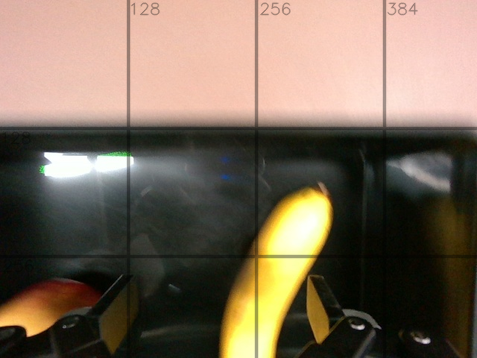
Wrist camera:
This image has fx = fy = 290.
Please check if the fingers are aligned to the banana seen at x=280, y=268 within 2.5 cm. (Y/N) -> N.
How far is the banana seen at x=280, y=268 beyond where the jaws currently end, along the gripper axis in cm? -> Roughly 2.6 cm.
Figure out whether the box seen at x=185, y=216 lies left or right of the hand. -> The box seen at x=185, y=216? left.
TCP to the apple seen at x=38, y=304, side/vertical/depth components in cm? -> The move is 11.1 cm to the left, 1.2 cm down and 0.6 cm forward.
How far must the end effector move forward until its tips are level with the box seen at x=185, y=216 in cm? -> That'd be 6.0 cm.
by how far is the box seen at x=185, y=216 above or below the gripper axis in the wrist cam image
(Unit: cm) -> Go 3.1 cm up.
